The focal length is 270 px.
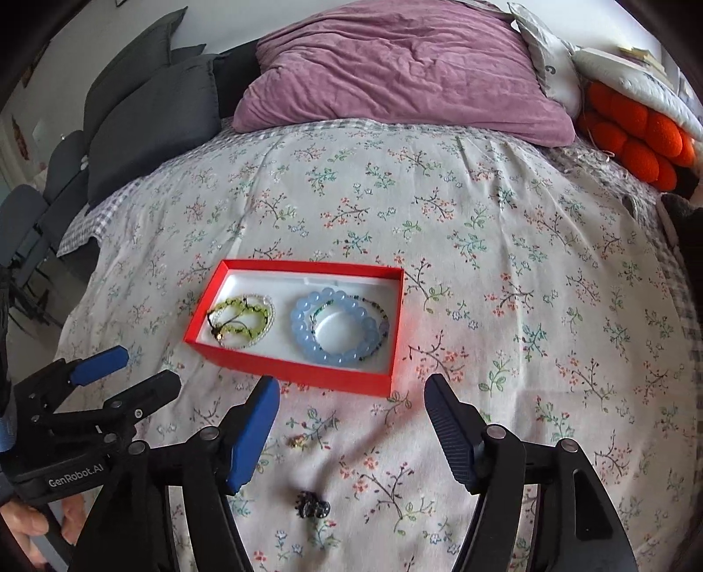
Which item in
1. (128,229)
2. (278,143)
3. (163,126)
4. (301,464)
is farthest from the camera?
(163,126)

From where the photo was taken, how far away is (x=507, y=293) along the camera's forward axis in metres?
0.245

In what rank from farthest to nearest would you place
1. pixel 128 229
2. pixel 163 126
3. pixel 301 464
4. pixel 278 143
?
pixel 163 126
pixel 128 229
pixel 278 143
pixel 301 464

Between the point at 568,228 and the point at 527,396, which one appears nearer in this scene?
the point at 527,396

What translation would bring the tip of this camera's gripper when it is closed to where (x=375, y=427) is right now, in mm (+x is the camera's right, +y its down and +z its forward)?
(17, 56, 70)

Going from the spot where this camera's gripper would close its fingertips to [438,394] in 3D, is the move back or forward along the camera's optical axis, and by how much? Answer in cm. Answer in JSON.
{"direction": "back", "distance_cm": 2.7}

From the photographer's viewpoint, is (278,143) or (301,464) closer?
(301,464)

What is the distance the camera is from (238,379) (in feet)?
0.775

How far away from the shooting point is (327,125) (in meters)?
0.434

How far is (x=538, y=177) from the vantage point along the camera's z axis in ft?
0.961

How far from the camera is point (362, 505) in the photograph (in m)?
0.166

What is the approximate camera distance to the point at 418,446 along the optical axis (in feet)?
0.606

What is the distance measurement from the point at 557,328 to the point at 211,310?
0.338 metres

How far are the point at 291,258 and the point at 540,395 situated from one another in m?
0.293

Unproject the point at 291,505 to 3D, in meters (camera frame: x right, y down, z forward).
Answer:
(-0.050, 0.158, 0.174)

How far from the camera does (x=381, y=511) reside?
161mm

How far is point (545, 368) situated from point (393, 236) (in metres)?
0.215

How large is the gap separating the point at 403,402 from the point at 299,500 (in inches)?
4.64

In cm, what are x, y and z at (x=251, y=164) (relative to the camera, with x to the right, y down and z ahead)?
(-17.0, -24.5, 38.8)

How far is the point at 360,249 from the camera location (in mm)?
294

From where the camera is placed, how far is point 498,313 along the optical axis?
0.237 metres

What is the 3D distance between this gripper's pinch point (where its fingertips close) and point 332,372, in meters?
0.057

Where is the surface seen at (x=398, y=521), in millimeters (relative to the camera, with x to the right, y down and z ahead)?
(34, 157, 155)

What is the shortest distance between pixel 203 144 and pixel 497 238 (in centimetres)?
80.2

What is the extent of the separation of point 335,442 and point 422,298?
15.6cm

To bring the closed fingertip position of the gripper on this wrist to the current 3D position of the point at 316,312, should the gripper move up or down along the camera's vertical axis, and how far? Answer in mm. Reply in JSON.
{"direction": "up", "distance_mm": 34}

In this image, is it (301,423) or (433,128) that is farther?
(433,128)
